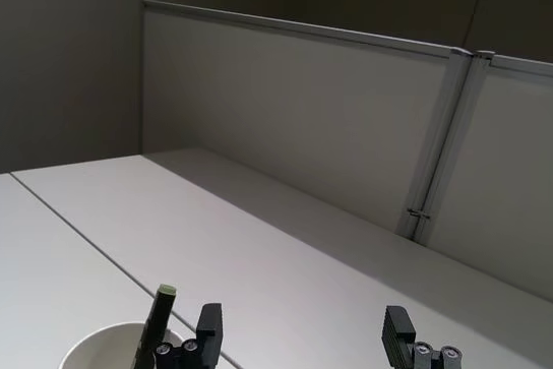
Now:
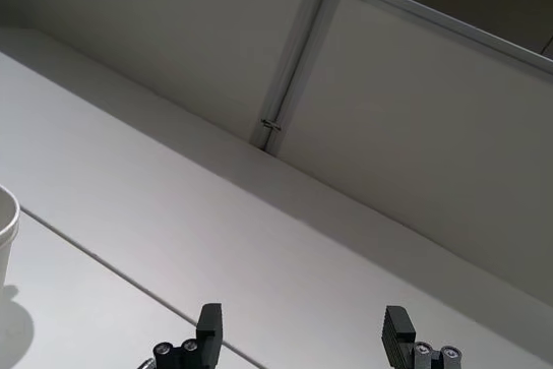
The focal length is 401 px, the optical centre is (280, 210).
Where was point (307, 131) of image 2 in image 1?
[460, 218]
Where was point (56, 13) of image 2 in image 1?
[216, 132]
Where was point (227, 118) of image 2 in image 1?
[371, 209]
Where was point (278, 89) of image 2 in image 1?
[422, 178]
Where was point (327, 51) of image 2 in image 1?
[475, 133]
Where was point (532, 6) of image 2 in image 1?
out of view
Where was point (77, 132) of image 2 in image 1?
[235, 242]
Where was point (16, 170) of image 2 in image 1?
[187, 287]
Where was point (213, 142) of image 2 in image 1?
[359, 237]
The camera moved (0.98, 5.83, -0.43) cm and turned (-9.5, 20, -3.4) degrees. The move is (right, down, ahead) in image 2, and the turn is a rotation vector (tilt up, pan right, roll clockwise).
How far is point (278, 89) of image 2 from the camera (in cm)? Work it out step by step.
In image 1: (422, 178)
Lens distortion: small
Without the rotation = (422, 178) rotated by (9.5, -20, 3.4) degrees = (281, 117)
Parallax in y = 117 − 89 = 28 px
Pixels from centre = 117 − 210 = -93 px
Depth = (focal length × move down − pixels from centre × move ahead) ÷ parallax = (401 × 5.83 − (-93) × (-0.43)) ÷ 28 = (2337.83 − 39.99) ÷ 28 = 2297.84 ÷ 28 = 82.1 cm
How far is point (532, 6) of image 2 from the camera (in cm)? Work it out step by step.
In image 1: out of view, so can't triangulate
Depth by eye ≈ 193.3 cm
